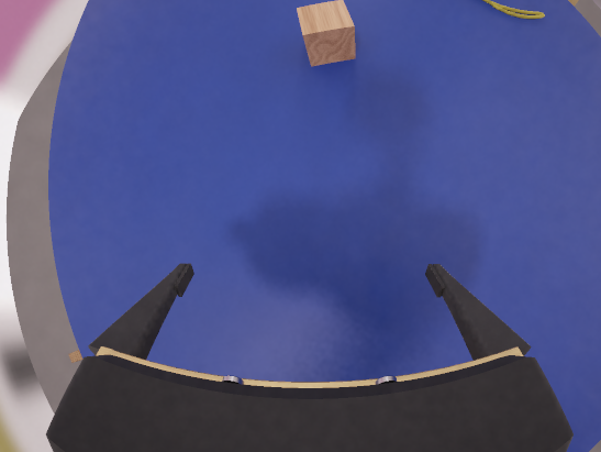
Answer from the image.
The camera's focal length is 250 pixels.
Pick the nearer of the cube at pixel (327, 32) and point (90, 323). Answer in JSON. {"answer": "cube at pixel (327, 32)"}
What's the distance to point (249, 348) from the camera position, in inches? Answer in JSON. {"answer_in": 5.9}
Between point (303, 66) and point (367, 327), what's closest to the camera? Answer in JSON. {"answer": "point (367, 327)"}
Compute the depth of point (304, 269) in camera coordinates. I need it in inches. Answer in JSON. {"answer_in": 5.8}
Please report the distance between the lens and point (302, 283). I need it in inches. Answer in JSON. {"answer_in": 5.8}
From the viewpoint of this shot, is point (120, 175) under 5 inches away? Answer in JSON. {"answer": false}
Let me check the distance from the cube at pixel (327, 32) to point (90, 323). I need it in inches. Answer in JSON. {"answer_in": 13.0}
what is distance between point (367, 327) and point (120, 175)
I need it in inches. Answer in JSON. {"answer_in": 9.2}
